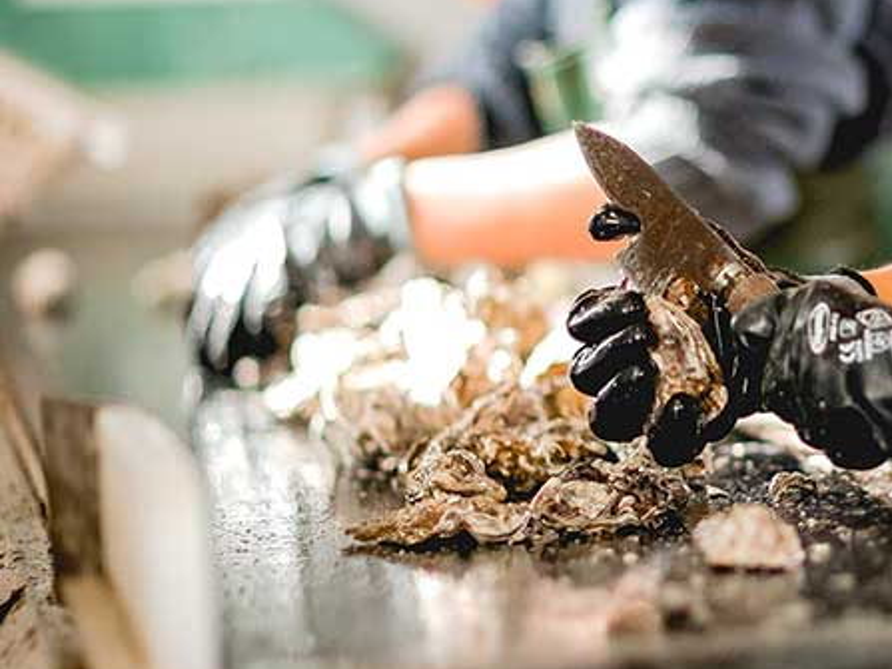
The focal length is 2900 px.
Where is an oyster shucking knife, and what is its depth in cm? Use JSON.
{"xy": [669, 230], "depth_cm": 181.8}
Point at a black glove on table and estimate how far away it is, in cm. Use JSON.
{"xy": [789, 370], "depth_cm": 168.0}
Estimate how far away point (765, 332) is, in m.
1.705
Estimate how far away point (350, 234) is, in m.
2.662
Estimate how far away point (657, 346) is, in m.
1.750
